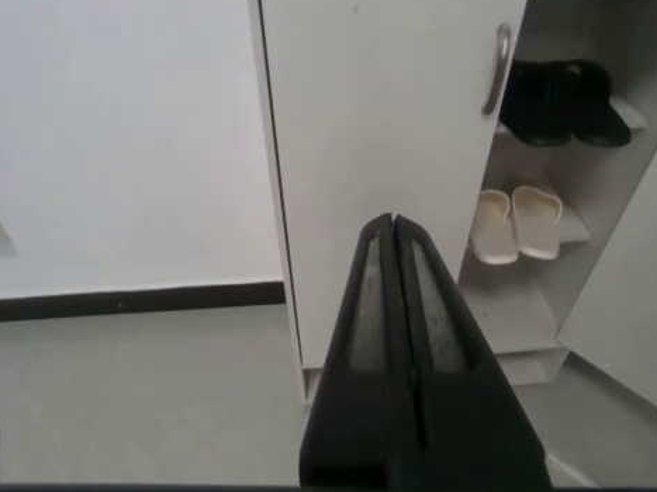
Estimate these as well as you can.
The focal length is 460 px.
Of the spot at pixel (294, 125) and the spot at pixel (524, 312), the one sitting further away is the spot at pixel (524, 312).
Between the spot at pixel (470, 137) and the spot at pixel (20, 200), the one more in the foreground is the spot at pixel (470, 137).
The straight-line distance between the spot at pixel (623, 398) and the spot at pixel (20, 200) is 1391 millimetres.
